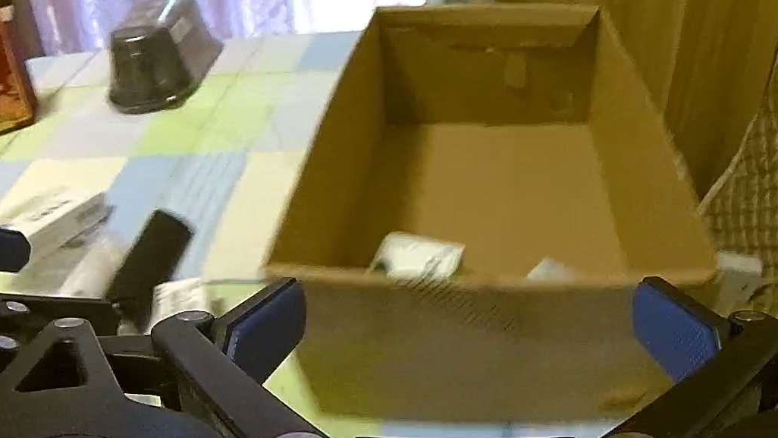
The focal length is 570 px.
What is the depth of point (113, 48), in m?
0.583
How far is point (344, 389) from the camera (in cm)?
28.7
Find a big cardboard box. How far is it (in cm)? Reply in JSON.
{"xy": [505, 130], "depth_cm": 56.2}
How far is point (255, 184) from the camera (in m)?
0.497
